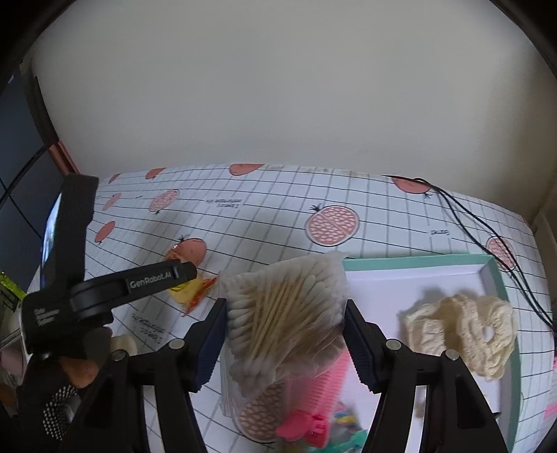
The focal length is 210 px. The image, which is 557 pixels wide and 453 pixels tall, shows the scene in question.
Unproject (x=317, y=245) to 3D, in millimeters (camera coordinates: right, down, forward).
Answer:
(40, 0, 240)

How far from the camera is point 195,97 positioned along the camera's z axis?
0.345m

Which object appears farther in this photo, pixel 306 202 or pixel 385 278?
pixel 306 202

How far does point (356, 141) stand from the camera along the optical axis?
31.7 centimetres

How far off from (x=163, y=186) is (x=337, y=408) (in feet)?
1.611

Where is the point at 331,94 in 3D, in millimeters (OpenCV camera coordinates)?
(78, -240, 272)

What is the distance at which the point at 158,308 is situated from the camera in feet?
0.725

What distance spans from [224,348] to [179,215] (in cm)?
28.1

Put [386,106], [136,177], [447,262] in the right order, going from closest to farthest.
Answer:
[447,262] → [386,106] → [136,177]

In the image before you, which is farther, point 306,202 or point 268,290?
point 306,202

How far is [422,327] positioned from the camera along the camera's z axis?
0.141 metres

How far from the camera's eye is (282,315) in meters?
0.104

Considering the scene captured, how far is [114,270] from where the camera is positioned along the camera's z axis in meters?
0.277

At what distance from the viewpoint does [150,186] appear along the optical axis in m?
0.427

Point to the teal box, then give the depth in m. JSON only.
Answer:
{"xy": [417, 260], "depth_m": 0.177}

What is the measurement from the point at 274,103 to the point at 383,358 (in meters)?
0.385

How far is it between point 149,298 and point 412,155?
45.4 cm

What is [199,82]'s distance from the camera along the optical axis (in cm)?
31.7
